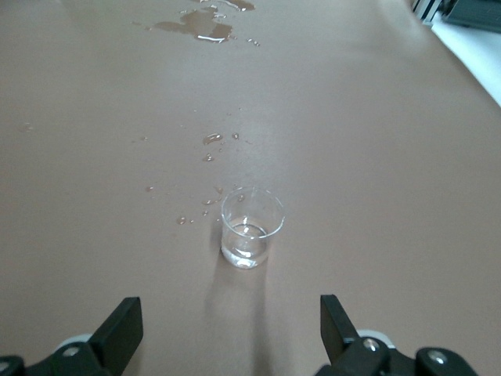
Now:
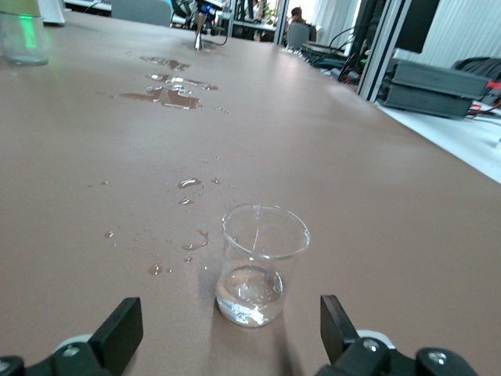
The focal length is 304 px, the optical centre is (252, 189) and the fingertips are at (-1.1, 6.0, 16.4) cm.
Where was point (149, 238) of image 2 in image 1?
[177, 193]
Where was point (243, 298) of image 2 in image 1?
[238, 251]
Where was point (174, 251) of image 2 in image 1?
[196, 205]
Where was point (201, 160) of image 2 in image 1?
[226, 111]
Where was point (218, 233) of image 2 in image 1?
[230, 190]
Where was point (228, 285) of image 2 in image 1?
[228, 241]
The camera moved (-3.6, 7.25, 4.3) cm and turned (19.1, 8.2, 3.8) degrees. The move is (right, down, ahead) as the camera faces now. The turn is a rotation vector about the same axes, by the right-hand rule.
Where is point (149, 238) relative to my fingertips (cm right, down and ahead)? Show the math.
In image 1: (177, 193)
Lens distortion: small
Without the rotation = (177, 193) rotated by (-19.1, -8.2, -3.8) degrees = (126, 309)
Parallax in y = 309 − 238 = 71 px
Pixels from centre = 309 − 189 = 120 px
Depth = (focal length × move down − pixels from centre × move ahead) ÷ parallax = (304 × 7.25 − 120 × 4.3) ÷ 71 = (2204 − 516) ÷ 71 = 1688 ÷ 71 = 23.8 cm
Right of the camera = (x − centre x) × depth ÷ focal length = (149 − 252) × 23.8 ÷ 304 = -8.1 cm
Down from the camera = (y − centre y) × depth ÷ focal length = (238 − 189) × 23.8 ÷ 304 = 3.8 cm
Offset = (right, down, depth) − fingertips = (-8.1, 3.8, 23.8) − (-1.1, 6.0, 16.4) = (-7.0, -2.2, 7.4) cm
Between the fingers? no
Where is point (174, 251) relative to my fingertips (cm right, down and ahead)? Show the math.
In image 1: (196, 205)
Lens distortion: small
Without the rotation = (196, 205) rotated by (-19.1, -8.2, -3.8) degrees = (147, 321)
Parallax in y = 321 − 251 = 70 px
Pixels from centre = 321 − 189 = 132 px
Depth = (focal length × move down − pixels from centre × move ahead) ÷ parallax = (304 × 7.25 − 132 × 4.3) ÷ 70 = (2204 − 567.6) ÷ 70 = 1636.4 ÷ 70 = 23.4 cm
Right of the camera = (x − centre x) × depth ÷ focal length = (174 − 252) × 23.4 ÷ 304 = -6.0 cm
Down from the camera = (y − centre y) × depth ÷ focal length = (251 − 189) × 23.4 ÷ 304 = 4.8 cm
Offset = (right, down, depth) − fingertips = (-6.0, 4.8, 23.4) − (-1.1, 6.0, 16.4) = (-4.9, -1.2, 7.0) cm
Between the fingers? no
